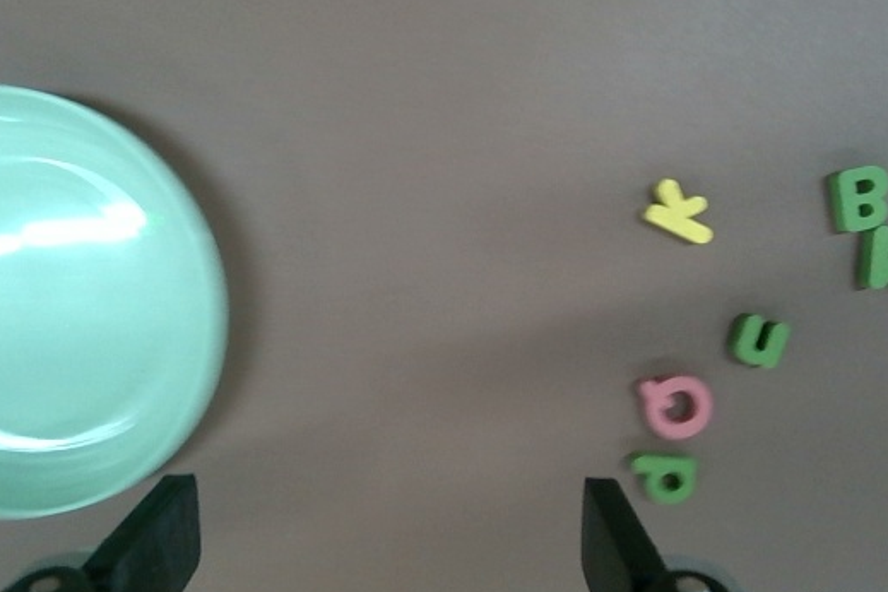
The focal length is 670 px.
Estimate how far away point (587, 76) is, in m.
0.323
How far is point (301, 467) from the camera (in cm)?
34.0
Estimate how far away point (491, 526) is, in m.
0.348
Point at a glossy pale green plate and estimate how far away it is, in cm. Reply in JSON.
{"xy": [55, 308], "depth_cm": 32.1}
